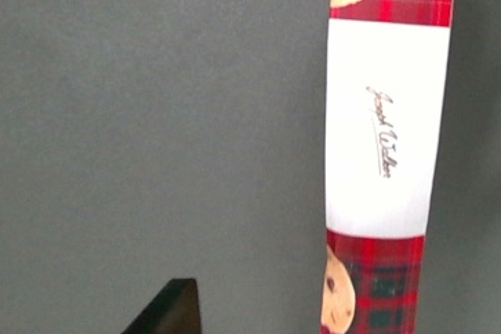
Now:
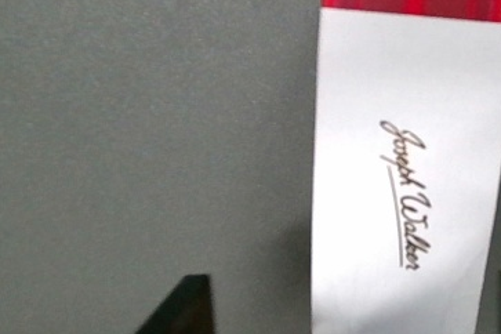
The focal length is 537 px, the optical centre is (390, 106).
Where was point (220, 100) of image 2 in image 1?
[219, 101]
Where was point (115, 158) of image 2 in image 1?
[148, 148]
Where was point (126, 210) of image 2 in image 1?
[158, 185]
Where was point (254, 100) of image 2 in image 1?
[243, 100]
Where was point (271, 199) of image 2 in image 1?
[261, 171]
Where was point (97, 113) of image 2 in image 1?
[133, 117]
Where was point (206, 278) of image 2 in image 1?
on the gripper
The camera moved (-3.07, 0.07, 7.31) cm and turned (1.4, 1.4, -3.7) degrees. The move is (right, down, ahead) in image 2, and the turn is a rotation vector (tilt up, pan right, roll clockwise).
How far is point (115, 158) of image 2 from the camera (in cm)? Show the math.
In image 1: (148, 148)
Lens distortion: small
Corrected for the turn = (148, 148) rotated by (-1.4, -1.4, 3.7) degrees = (129, 145)
Shift in x = 129 - 115 = 14 px
Pixels from centre = 129 - 390 = -261 px
Depth = (focal length * move right - pixels from centre * move ahead) / shift = (537 * (-3.07) - (-261) * 7.31) / 14 = (-1648.59 - (-1907.91)) / 14 = 259.32 / 14 = 18.5 cm
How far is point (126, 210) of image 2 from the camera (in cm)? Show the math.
In image 1: (158, 185)
Lens distortion: small
Corrected for the turn = (158, 185) rotated by (-1.4, -1.4, 3.7) degrees = (136, 184)
Shift in y = 184 - 210 = -26 px
Pixels from centre = 184 - 106 = 78 px
Depth = (focal length * move down - pixels from centre * move ahead) / shift = (537 * 0.07 - 78 * 7.31) / (-26) = (37.59 - 570.18) / (-26) = -532.59 / (-26) = 20.5 cm
